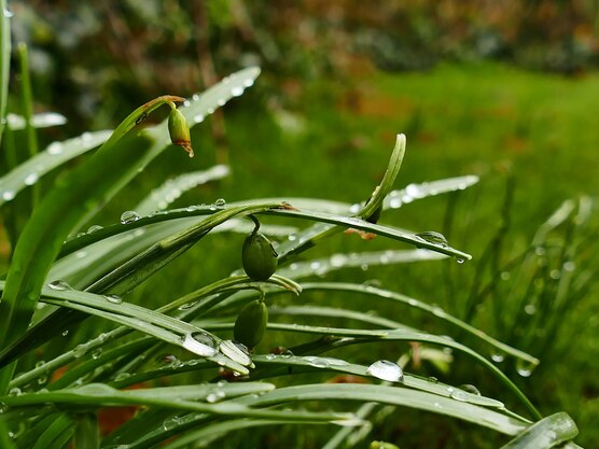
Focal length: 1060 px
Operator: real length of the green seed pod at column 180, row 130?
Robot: 1.4 cm.
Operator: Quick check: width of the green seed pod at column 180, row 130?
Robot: 0.5 cm.
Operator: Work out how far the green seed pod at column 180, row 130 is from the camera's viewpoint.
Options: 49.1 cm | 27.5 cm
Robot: 27.5 cm
